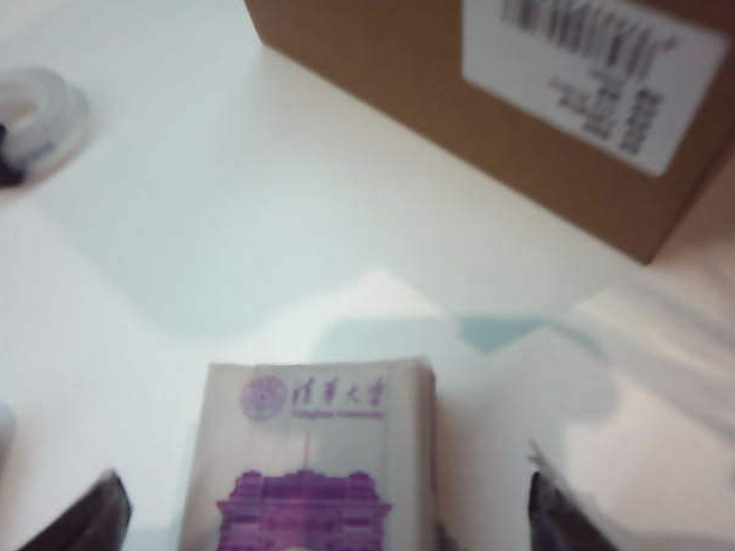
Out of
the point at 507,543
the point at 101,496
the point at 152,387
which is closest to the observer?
the point at 101,496

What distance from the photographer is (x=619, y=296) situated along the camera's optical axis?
154 mm

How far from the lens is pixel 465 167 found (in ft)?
0.60

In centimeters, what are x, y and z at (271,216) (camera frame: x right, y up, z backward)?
(-3.2, 2.0, -18.3)

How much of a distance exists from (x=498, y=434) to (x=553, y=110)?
3.28 inches

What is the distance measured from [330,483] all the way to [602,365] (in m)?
0.08

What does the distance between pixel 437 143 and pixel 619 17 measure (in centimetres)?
8.5

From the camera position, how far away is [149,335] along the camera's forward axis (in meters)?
0.17

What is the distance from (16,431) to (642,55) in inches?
7.21

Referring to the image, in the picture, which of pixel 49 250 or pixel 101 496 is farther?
pixel 49 250

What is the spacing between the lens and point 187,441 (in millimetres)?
148

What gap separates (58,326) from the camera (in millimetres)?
171

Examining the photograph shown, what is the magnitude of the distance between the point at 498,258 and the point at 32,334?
0.14 metres

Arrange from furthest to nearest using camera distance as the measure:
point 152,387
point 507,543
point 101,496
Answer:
point 152,387, point 507,543, point 101,496

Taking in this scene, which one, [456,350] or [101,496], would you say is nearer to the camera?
[101,496]

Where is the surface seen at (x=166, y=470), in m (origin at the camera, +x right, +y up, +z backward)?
(-0.053, -0.051, -0.145)

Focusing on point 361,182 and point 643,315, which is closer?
point 643,315

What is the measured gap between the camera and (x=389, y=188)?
183 millimetres

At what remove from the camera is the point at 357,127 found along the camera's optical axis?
198 mm

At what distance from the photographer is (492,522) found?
13.0 cm

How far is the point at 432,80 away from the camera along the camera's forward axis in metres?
0.16

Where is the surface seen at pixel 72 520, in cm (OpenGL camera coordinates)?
(-4.4, -3.7, -8.3)

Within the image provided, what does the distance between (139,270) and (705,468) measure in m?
0.17
